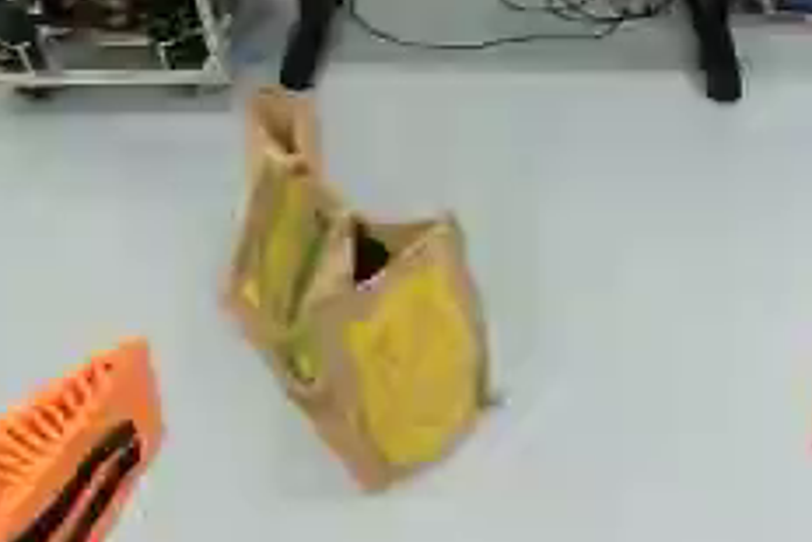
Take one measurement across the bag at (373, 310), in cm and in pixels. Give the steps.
True size ≈ 51.0 cm
Edges: (250, 143), (466, 436)
Apparent size = sqrt((466 - 250)^2 + (436 - 143)^2) = 364 px
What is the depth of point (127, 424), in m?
0.17
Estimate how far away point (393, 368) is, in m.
0.96
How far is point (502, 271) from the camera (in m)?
1.35
